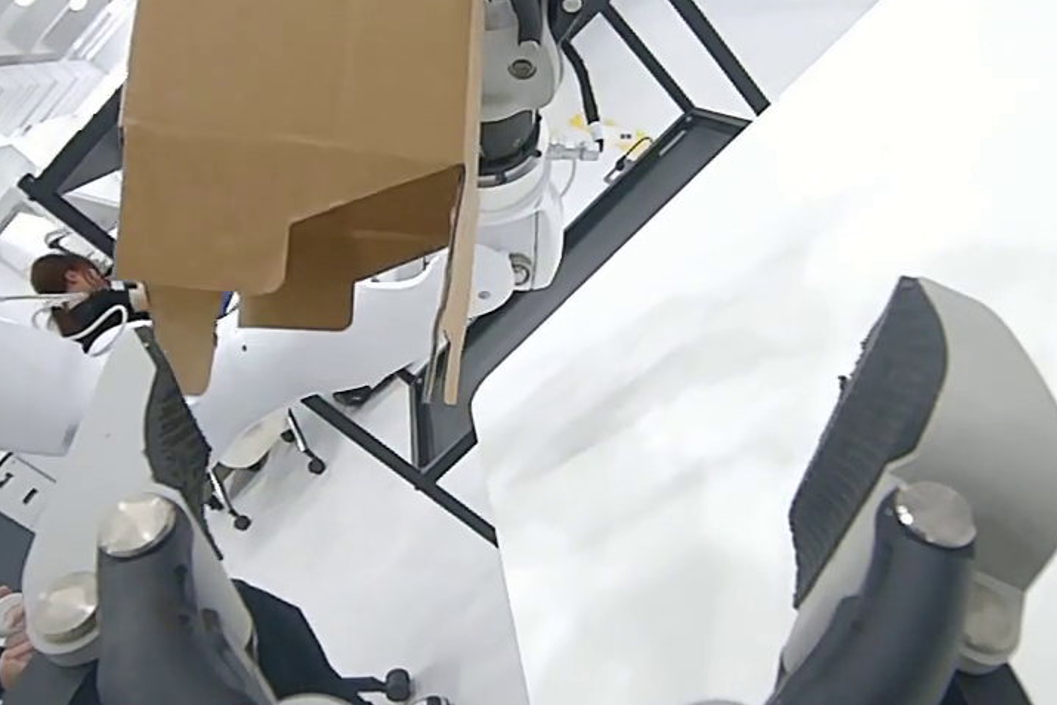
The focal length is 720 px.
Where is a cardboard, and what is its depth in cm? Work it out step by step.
Location: (300, 117)
Opposite edges: (129, 69), (477, 83)
Size in pixels = √((477 - 129)² + (83 - 69)²) = 348 px
Actual size ≈ 7.7 cm
Depth = focal length × actual size / size in pixels = 720 × 7.7 / 348 = 15.9 cm
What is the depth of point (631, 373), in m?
0.53
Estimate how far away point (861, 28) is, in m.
0.64
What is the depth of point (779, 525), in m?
0.35
